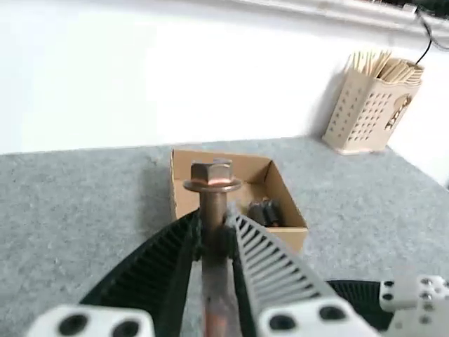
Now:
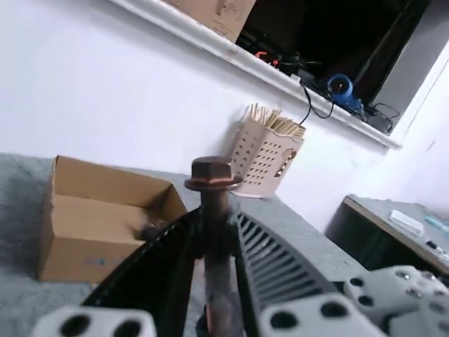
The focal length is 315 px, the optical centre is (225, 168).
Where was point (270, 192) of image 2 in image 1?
[381, 144]
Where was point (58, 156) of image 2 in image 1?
[173, 151]
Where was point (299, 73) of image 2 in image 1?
[415, 1]
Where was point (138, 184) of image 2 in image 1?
[241, 164]
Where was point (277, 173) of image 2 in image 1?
[389, 124]
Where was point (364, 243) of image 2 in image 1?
out of view
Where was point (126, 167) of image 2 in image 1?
[231, 140]
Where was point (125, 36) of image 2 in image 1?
[213, 22]
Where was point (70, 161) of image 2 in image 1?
[184, 154]
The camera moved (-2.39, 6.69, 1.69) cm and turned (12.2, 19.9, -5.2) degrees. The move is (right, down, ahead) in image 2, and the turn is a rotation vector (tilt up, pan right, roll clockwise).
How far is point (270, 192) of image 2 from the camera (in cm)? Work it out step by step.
In image 1: (381, 144)
Lens distortion: small
With the camera's turn undone = (381, 144) rotated by (-12.2, -19.9, 5.2) degrees = (260, 219)
Parallax in y = 219 - 192 = 27 px
Pixels from centre = 219 - 168 = 51 px
Depth = (focal length × move down - pixels from centre × move ahead) / parallax = (315 × 6.69 - 51 × 1.69) / 27 = (2107.35 - 86.19) / 27 = 2021.16 / 27 = 74.9 cm
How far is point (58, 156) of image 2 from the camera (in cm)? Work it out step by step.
In image 1: (173, 151)
Lens distortion: small
With the camera's turn undone = (173, 151) rotated by (-12.2, -19.9, 5.2) degrees = (46, 210)
Parallax in y = 210 - 156 = 54 px
Pixels from centre = 210 - 168 = 42 px
Depth = (focal length × move down - pixels from centre × move ahead) / parallax = (315 × 6.69 - 42 × 1.69) / 54 = (2107.35 - 70.98) / 54 = 2036.37 / 54 = 37.7 cm
